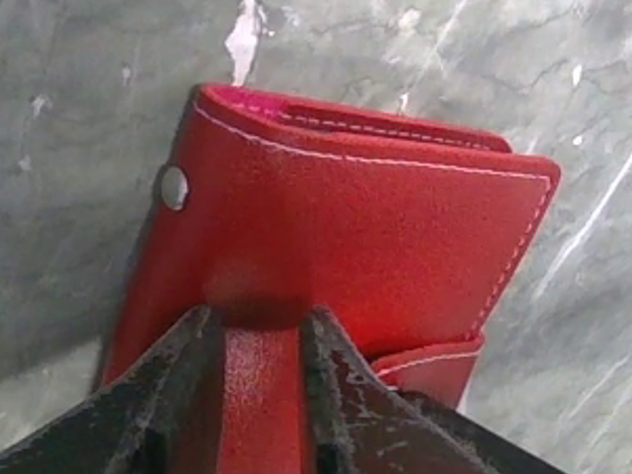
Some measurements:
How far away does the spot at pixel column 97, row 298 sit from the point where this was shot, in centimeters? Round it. approximately 15 cm
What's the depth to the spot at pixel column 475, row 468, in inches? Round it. approximately 3 in
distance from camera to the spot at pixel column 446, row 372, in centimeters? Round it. approximately 19 cm
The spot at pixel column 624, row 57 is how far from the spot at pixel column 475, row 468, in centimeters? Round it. approximately 14 cm
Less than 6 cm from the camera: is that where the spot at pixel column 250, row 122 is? no
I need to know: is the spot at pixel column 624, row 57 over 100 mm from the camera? yes
